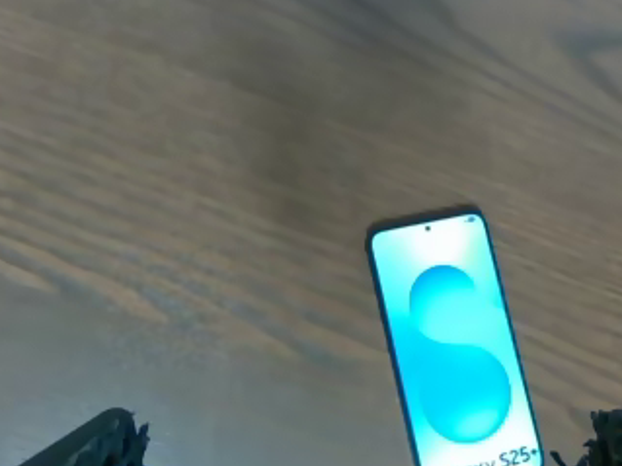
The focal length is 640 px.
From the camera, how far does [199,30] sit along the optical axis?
0.380 m

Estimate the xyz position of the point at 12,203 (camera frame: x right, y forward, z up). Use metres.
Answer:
(-0.157, 0.347, 0.016)

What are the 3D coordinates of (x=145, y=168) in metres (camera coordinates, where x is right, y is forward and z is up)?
(-0.091, 0.361, 0.036)

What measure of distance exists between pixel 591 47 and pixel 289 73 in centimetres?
21.1

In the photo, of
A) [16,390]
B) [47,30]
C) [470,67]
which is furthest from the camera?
[470,67]

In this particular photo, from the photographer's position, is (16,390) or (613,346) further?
(613,346)

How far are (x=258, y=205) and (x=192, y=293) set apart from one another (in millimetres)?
61

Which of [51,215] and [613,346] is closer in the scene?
[51,215]

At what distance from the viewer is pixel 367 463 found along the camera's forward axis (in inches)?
13.78

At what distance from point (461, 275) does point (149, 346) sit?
0.585 feet

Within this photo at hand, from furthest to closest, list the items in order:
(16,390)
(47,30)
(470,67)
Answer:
(470,67)
(47,30)
(16,390)

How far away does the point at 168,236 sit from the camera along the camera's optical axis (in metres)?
0.356

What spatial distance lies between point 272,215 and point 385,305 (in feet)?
0.270

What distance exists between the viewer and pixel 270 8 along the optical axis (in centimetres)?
38.9

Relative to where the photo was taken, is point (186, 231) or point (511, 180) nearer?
point (186, 231)

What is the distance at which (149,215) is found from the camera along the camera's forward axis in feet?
1.170

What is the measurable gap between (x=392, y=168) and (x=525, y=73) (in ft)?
0.383

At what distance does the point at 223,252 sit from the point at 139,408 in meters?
0.092

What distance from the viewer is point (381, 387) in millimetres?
358

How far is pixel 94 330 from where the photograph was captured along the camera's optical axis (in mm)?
342

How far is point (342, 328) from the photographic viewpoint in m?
0.361

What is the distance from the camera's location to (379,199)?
1.239ft

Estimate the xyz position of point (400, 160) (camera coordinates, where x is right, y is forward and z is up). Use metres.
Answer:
(0.055, 0.384, 0.044)
